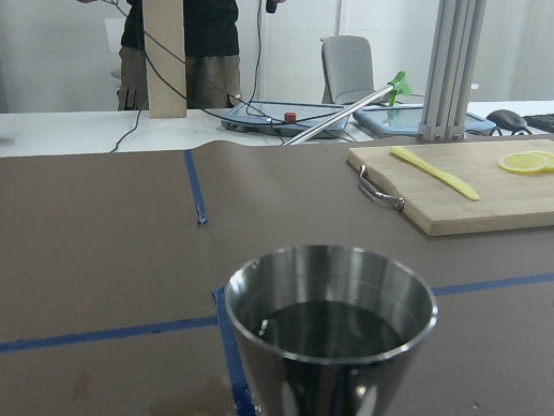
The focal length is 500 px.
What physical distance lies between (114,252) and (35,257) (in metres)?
0.06

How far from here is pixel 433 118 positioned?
74.1 centimetres

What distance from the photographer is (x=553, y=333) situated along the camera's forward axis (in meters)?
0.35

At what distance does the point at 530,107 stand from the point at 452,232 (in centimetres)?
122.2

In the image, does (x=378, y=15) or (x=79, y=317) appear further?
(x=378, y=15)

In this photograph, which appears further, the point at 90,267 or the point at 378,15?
the point at 378,15

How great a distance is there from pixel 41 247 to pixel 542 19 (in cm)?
260.3

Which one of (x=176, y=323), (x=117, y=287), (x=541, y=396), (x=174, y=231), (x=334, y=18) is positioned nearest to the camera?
(x=541, y=396)

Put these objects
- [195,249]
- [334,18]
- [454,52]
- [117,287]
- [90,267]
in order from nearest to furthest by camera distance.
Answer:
[117,287]
[90,267]
[195,249]
[454,52]
[334,18]

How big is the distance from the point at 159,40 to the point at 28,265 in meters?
0.90

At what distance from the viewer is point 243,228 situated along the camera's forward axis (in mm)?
491

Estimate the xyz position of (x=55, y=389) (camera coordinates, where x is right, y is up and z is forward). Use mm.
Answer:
(-130, -106, 296)

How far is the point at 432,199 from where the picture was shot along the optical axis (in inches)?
20.56

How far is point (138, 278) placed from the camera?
0.41 metres

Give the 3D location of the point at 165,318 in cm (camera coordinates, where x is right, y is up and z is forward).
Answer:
(-8.0, -7.9, 35.9)

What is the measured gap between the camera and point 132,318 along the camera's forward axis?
1.177 feet

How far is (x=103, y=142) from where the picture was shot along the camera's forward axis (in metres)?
1.07

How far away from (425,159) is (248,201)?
248mm

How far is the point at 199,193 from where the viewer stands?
57.1cm

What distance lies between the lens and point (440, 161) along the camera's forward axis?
0.64 meters

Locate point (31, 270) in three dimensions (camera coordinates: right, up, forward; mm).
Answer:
(-202, -51, 413)

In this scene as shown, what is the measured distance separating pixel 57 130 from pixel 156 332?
94.9cm

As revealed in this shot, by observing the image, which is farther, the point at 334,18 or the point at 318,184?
the point at 334,18
